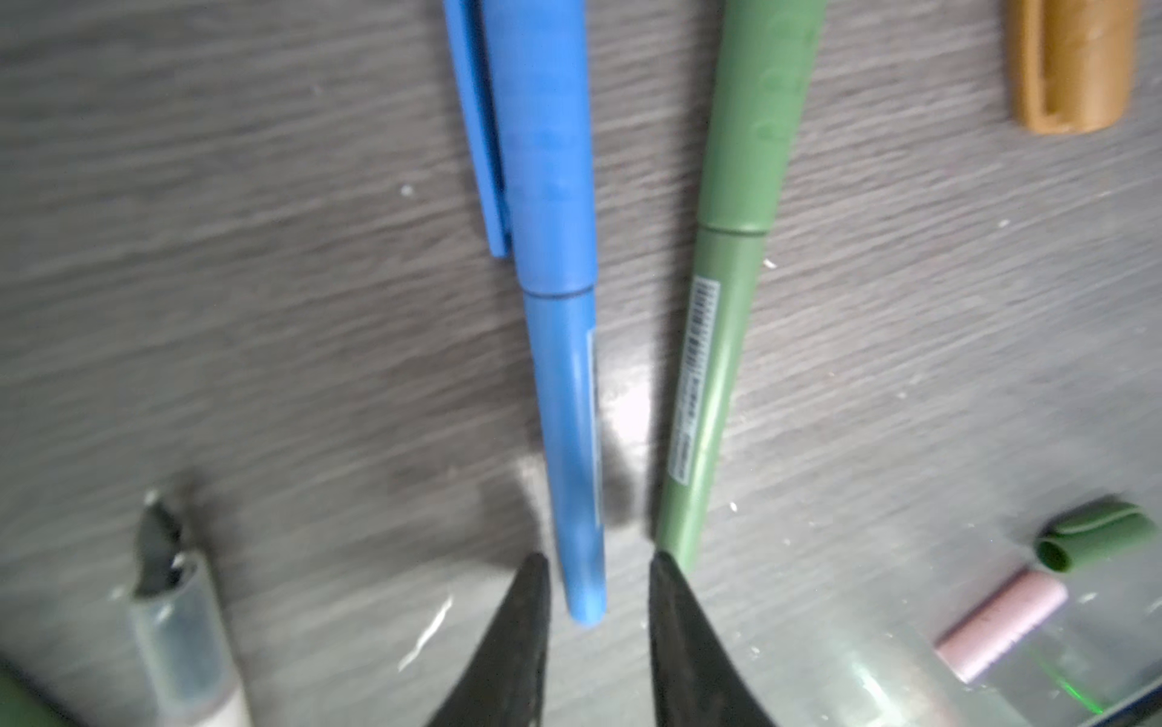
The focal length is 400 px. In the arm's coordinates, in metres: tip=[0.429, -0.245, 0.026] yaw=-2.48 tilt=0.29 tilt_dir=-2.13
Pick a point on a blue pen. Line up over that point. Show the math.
Blue pen: pixel (558, 377)
Going straight down, the gripper lands at: (591, 581)
Offset right in the picture ~ -0.006 m
Offset up in the picture ~ 0.052 m
Picture right, in the arm's axes = (cos(yaw), sin(yaw)) = (cos(-2.48), sin(-2.48)) = (-0.789, -0.614)
Picture up, in the arm's axes = (-sin(yaw), cos(yaw)) = (0.614, -0.789)
Move = offset right * picture right + offset up * picture up = -0.006 * (-0.789, -0.614) + 0.052 * (0.614, -0.789) = (0.037, -0.037) m
Goal = tip + move = (0.429, -0.245) + (0.037, -0.037) = (0.466, -0.282) m
Distance to move = sqrt(0.037**2 + (-0.037)**2) = 0.052 m
Lined up before moving (within 0.02 m)? 0.052 >= 0.02, so no
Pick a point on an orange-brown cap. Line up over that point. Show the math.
Orange-brown cap: pixel (1073, 69)
Going straight down, the gripper lands at: (591, 581)
Offset right in the picture ~ 0.094 m
Offset up in the picture ~ 0.099 m
Picture right, in the arm's axes = (cos(yaw), sin(yaw)) = (cos(-2.48), sin(-2.48)) = (-0.789, -0.614)
Picture up, in the arm's axes = (-sin(yaw), cos(yaw)) = (0.614, -0.789)
Move = offset right * picture right + offset up * picture up = 0.094 * (-0.789, -0.614) + 0.099 * (0.614, -0.789) = (-0.013, -0.136) m
Goal = tip + move = (0.429, -0.245) + (-0.013, -0.136) = (0.416, -0.381) m
Distance to move = sqrt((-0.013)**2 + (-0.136)**2) = 0.137 m
Lined up before moving (within 0.02 m)? 0.137 >= 0.02, so no
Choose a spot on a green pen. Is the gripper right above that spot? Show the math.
Green pen: pixel (710, 377)
Going straight down, the gripper lands at: (591, 581)
Offset right in the picture ~ 0.023 m
Offset up in the picture ~ 0.048 m
Picture right, in the arm's axes = (cos(yaw), sin(yaw)) = (cos(-2.48), sin(-2.48)) = (-0.789, -0.614)
Picture up, in the arm's axes = (-sin(yaw), cos(yaw)) = (0.614, -0.789)
Move = offset right * picture right + offset up * picture up = 0.023 * (-0.789, -0.614) + 0.048 * (0.614, -0.789) = (0.011, -0.052) m
Goal = tip + move = (0.429, -0.245) + (0.011, -0.052) = (0.440, -0.297) m
Distance to move = sqrt(0.011**2 + (-0.052)**2) = 0.053 m
Lined up (within 0.02 m)? 0.053 >= 0.02, so no
